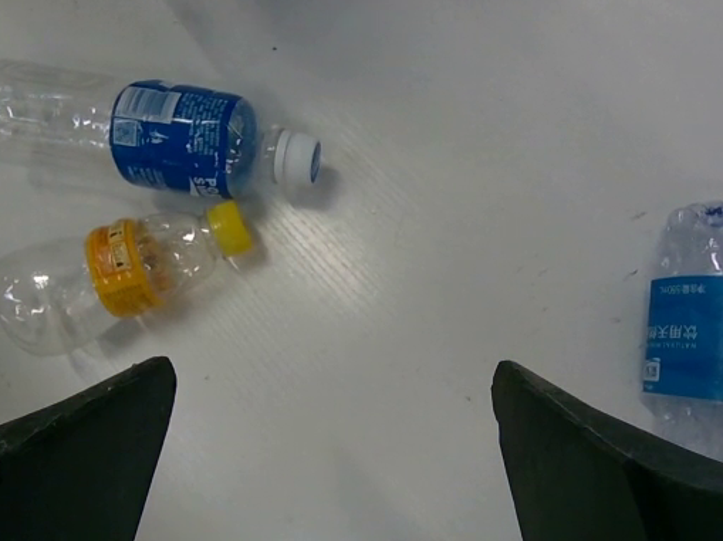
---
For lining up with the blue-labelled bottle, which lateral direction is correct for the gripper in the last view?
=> right
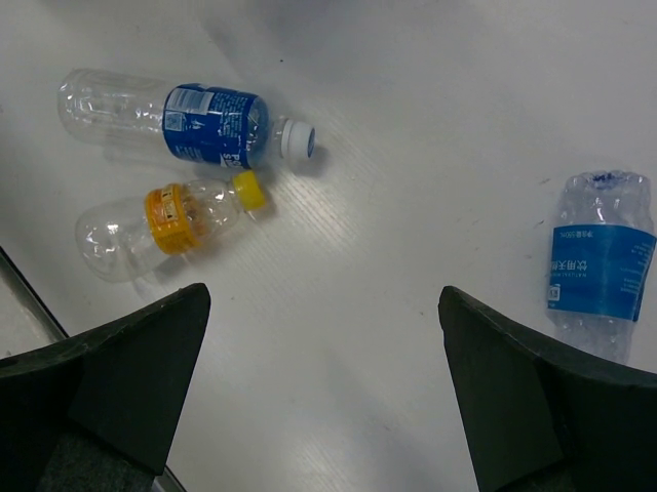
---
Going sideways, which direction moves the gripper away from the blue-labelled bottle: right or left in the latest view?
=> left
